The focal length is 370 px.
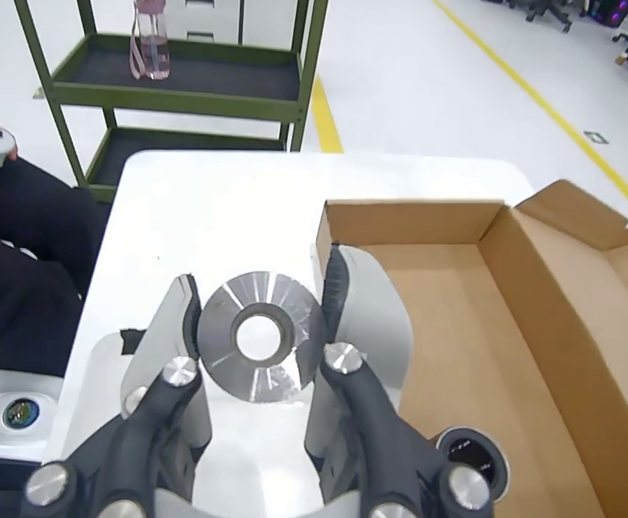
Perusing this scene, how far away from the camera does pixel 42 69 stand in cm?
80.2

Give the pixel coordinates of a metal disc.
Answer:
(226, 316)

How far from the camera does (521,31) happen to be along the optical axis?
3.167m

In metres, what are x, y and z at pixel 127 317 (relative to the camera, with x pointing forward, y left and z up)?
(0.352, 0.189, -0.059)

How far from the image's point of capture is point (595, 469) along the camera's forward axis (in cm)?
30.9

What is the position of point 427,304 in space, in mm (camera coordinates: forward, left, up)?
(406, -121, -49)

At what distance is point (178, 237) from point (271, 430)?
24.6 cm

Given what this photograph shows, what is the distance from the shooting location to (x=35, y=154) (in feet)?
4.339

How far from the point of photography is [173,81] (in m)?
1.000

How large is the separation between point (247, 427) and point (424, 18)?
344.3cm

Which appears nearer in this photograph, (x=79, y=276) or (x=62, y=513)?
(x=62, y=513)

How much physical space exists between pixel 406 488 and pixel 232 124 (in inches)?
66.48

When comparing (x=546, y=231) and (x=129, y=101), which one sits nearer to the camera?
(x=546, y=231)

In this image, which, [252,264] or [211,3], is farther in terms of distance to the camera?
[211,3]

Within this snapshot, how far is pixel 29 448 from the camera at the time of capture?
1.460ft

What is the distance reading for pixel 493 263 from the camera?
0.446 metres

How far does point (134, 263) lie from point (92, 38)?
1031 mm

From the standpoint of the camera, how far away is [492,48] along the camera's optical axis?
2771mm
